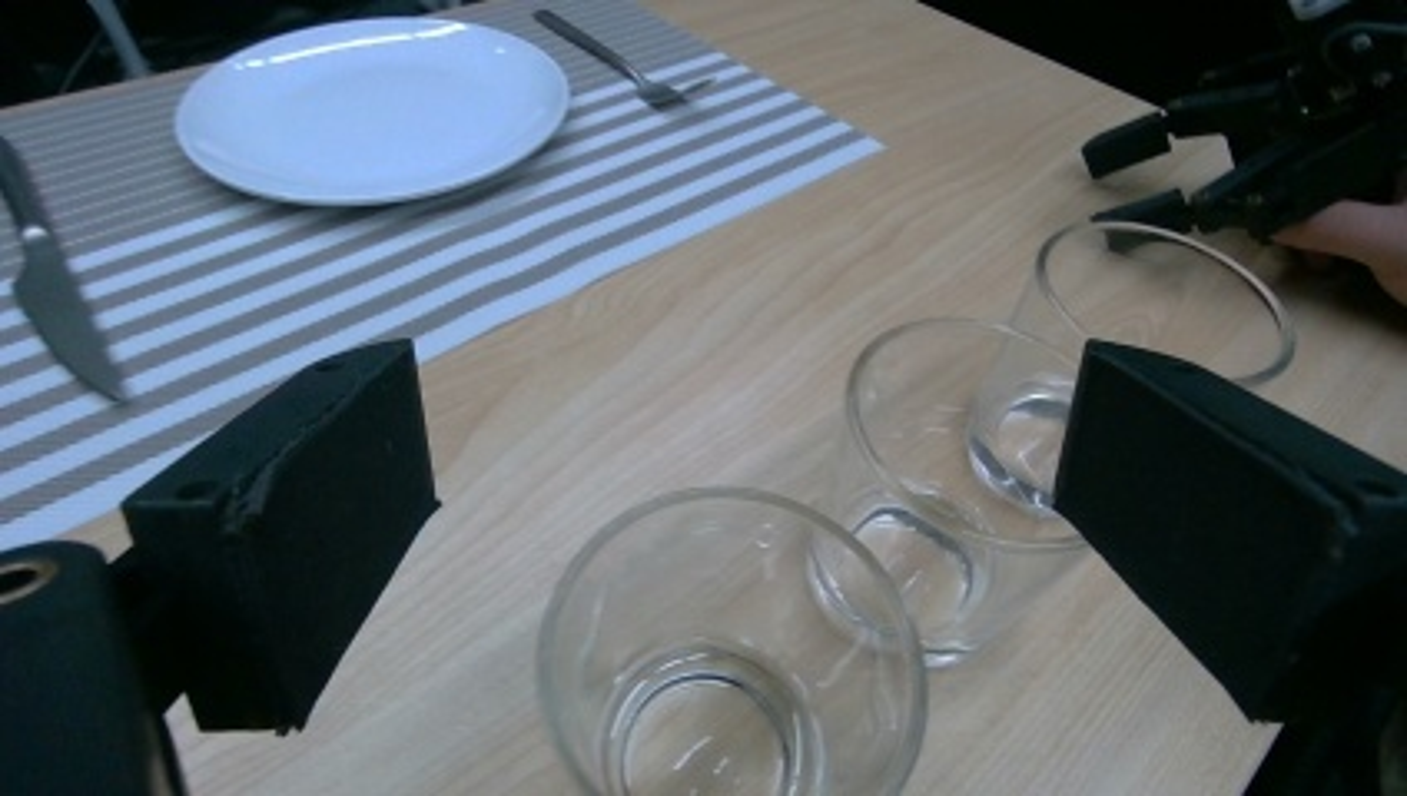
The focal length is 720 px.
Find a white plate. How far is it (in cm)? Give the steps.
Pixel: (376, 111)
Edges: (177, 111), (569, 111)
Size in pixels = 569 − 177 = 392 px
Real size ≈ 20.1 cm
Distance = focal length × real size ÷ size in pixels = 720 × 20.1 ÷ 392 = 36.9 cm
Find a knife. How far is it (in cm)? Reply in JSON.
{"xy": [48, 280], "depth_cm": 30.5}
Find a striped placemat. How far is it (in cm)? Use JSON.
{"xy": [502, 233], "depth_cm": 34.9}
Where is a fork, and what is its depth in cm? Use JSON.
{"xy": [622, 61], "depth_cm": 46.9}
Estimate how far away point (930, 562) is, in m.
0.177
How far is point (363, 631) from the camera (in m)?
0.219
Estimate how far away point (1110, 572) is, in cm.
24.7
